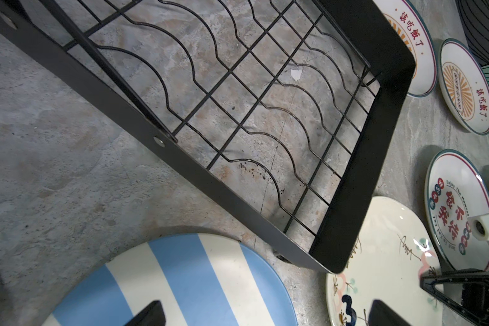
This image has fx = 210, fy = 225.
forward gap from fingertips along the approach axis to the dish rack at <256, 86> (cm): 19.2
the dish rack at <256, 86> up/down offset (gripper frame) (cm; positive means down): -7.5
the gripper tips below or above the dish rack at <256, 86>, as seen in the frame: below
